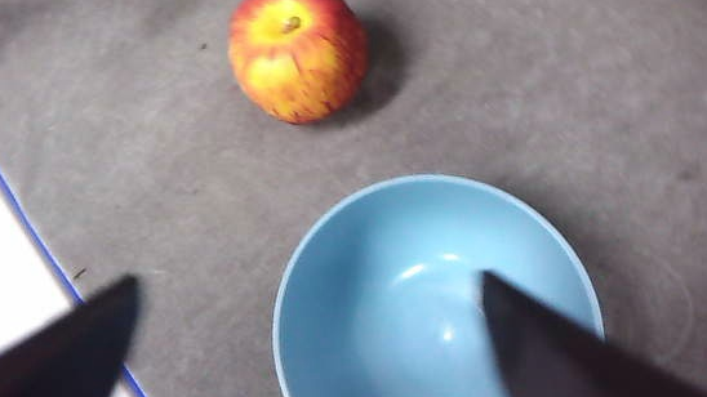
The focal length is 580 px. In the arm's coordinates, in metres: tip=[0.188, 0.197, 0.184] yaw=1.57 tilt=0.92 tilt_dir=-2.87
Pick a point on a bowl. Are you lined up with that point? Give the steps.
Bowl: pixel (383, 352)
Spot straight below the gripper: (429, 387)
Offset right in the image ≈ -0.019 m
Offset up in the image ≈ 0.015 m
Image right, in the arm's axes = (cos(yaw), sin(yaw)) = (cos(1.57), sin(1.57)) = (0.001, 1.000)
Image up, in the arm's axes = (-sin(yaw), cos(yaw)) = (-1.000, 0.001)
Move = offset right * image right + offset up * image up = -0.019 * (0.001, 1.000) + 0.015 * (-1.000, 0.001) = (-0.015, -0.019) m
Target = tip + move = (0.188, 0.197) + (-0.015, -0.019) = (0.173, 0.178) m
Distance to move = sqrt((-0.015)^2 + (-0.019)^2) = 0.024 m
Lined up (within 0.02 m)? 0.024 >= 0.02, so no
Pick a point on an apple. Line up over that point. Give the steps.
Apple: pixel (297, 54)
Spot straight below the gripper: (429, 387)
Offset right in the image ≈ -0.039 m
Offset up in the image ≈ 0.142 m
Image right, in the arm's axes = (cos(yaw), sin(yaw)) = (cos(1.57), sin(1.57)) = (0.001, 1.000)
Image up, in the arm's axes = (-sin(yaw), cos(yaw)) = (-1.000, 0.001)
Move = offset right * image right + offset up * image up = -0.039 * (0.001, 1.000) + 0.142 * (-1.000, 0.001) = (-0.142, -0.039) m
Target = tip + move = (0.188, 0.197) + (-0.142, -0.039) = (0.046, 0.158) m
Distance to move = sqrt((-0.142)^2 + (-0.039)^2) = 0.147 m
Lined up to begin with (within 0.02 m)? 0.147 >= 0.02, so no
